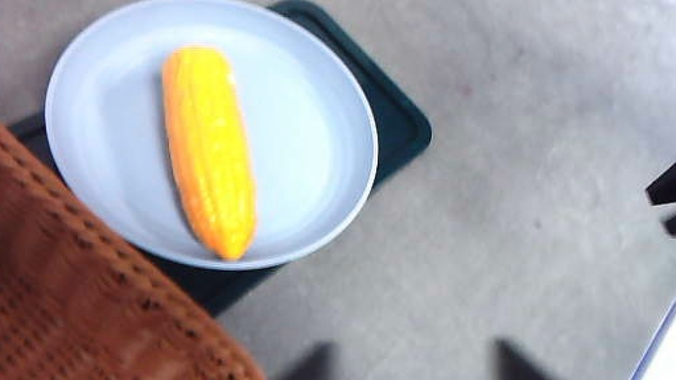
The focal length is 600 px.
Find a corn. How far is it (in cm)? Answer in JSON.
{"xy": [210, 152], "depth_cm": 36.6}
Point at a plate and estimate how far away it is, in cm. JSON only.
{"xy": [314, 93], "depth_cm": 45.8}
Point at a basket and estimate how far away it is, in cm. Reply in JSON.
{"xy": [62, 331], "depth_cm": 31.4}
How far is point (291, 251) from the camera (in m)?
0.379
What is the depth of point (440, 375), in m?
0.398
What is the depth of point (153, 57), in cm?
41.4
